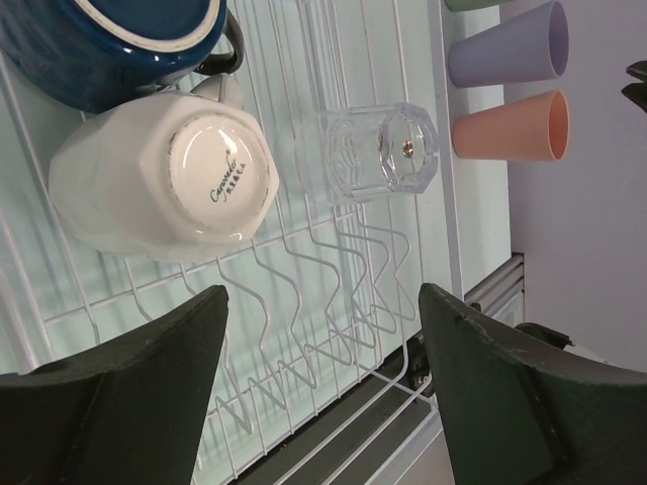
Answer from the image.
1. The surface at x=93, y=279: more than 20 centimeters from the lens or not?
Yes.
2. Where in the image do you see the cream mug, and how far from the camera (in cm)?
x=162, y=182, 14.4 centimeters
